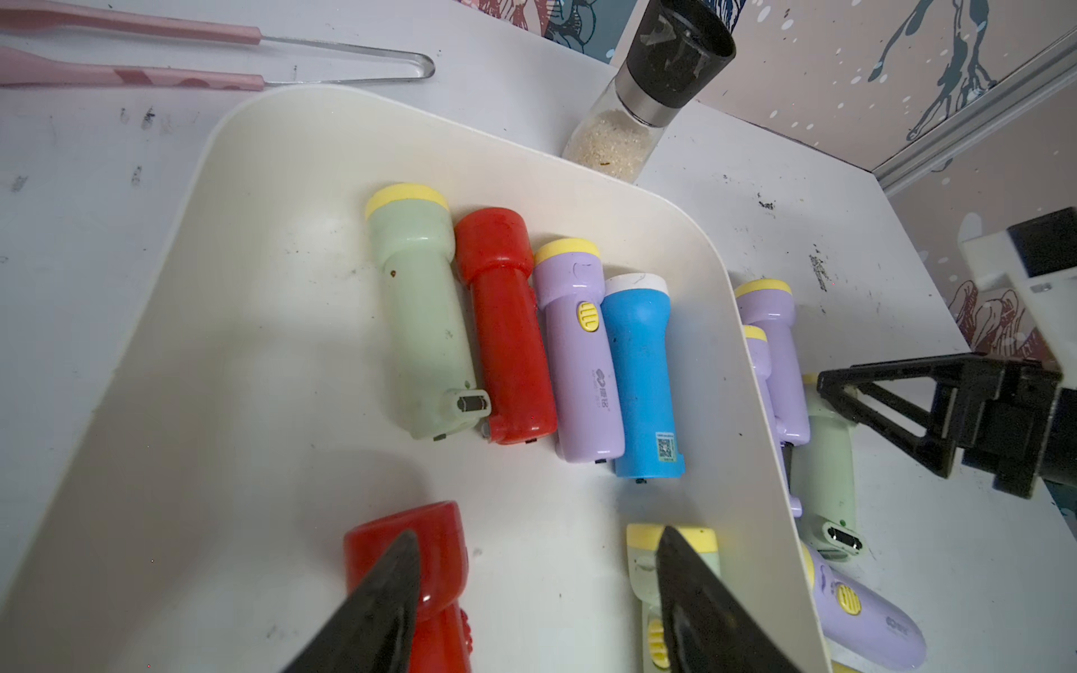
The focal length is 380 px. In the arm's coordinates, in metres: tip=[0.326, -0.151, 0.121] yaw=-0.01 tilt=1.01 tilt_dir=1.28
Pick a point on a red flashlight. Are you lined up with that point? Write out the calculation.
Red flashlight: at (495, 260)
Going straight down, the gripper lands at: (468, 542)
Offset right in the image ≈ 0.005 m
Offset up in the image ≈ 0.128 m
Image right, in the arm's axes = (cos(yaw), sin(yaw)) = (cos(-0.01), sin(-0.01)) = (1.000, -0.010)
Image up, in the arm's axes = (-sin(yaw), cos(yaw)) = (0.010, 1.000)
Move = offset right × image right + offset up × image up = 0.005 × (1.000, -0.010) + 0.128 × (0.010, 1.000) = (0.006, 0.128) m
Goal = tip + move = (0.326, -0.151) + (0.006, 0.128) = (0.332, -0.023) m
Length of the move = √(0.006² + 0.128²) = 0.128 m
Lined up (within 0.02 m)? 0.128 ≥ 0.02, so no
